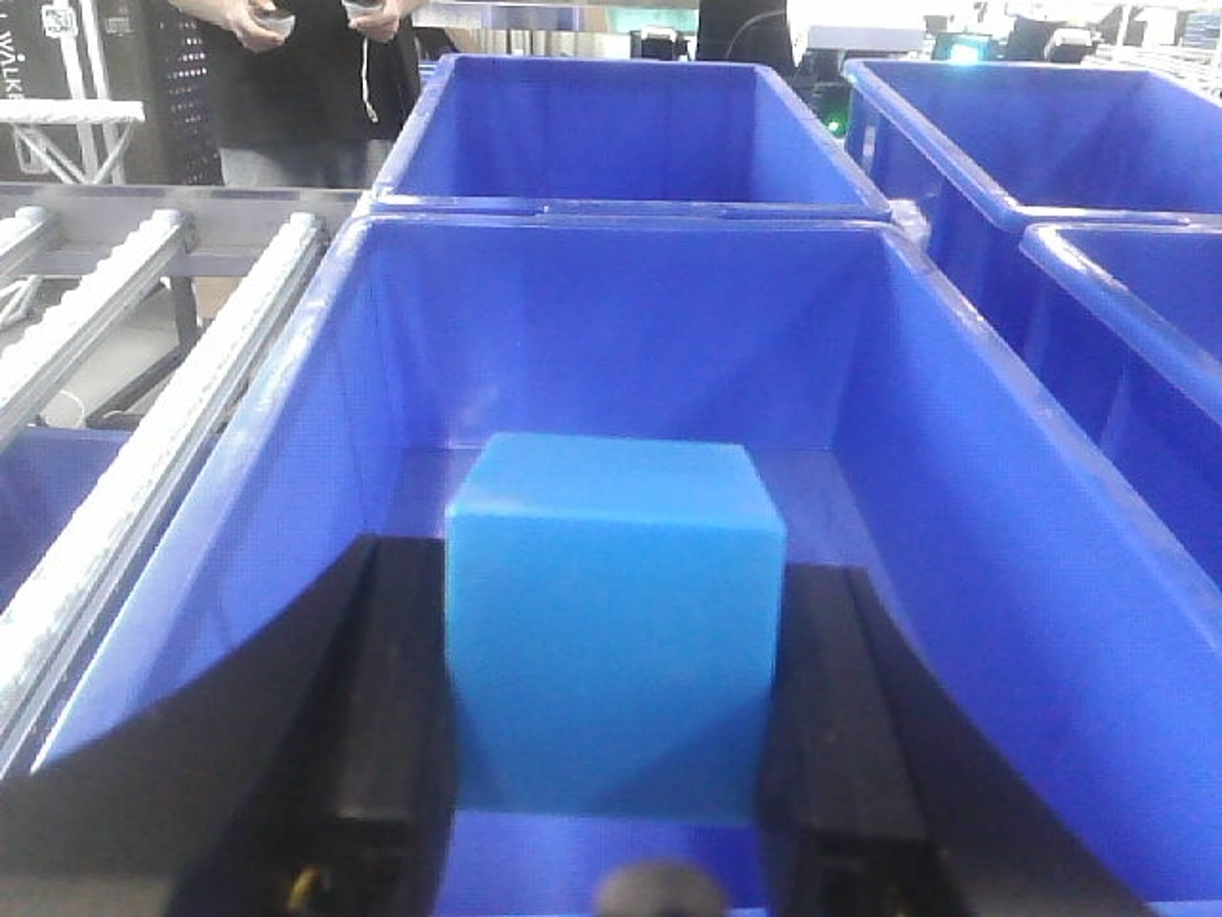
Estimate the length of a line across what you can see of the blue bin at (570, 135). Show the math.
True span: about 33.9 cm
Opposite edges: (402, 133), (834, 140)
Span in the image = sqrt((834 - 402)^2 + (140 - 133)^2) = 432 px
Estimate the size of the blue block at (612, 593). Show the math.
True span: about 4.3 cm
Opposite edges: (602, 813), (620, 439)
Span in the image = sqrt((620 - 602)^2 + (813 - 439)^2) = 374 px
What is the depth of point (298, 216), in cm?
103.2
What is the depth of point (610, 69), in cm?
97.1
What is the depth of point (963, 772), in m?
0.08
